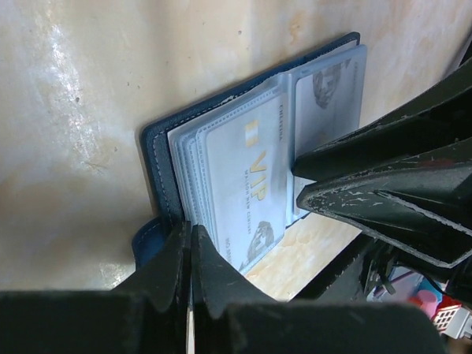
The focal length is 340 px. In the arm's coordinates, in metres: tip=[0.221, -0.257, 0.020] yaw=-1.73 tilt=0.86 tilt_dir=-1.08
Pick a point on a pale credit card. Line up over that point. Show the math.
Pale credit card: pixel (247, 145)
Going straight down, the gripper lands at: (176, 226)
Error right in the image ≈ 0.032 m
Error up in the image ≈ 0.034 m
Image right, in the arm's axes = (cos(yaw), sin(yaw)) = (cos(-1.73), sin(-1.73)) = (-0.159, -0.987)
Image up, in the arm's axes = (-sin(yaw), cos(yaw)) = (0.987, -0.159)
Move = error right × image right + error up × image up = 0.032 × (-0.159, -0.987) + 0.034 × (0.987, -0.159) = (0.028, -0.037) m
Goal = tip + move = (0.221, -0.257) + (0.028, -0.037) = (0.249, -0.294) m
Distance to move = √(0.028² + (-0.037)²) = 0.046 m
Lined up to begin with (within 0.02 m)? 0.046 ≥ 0.02, so no
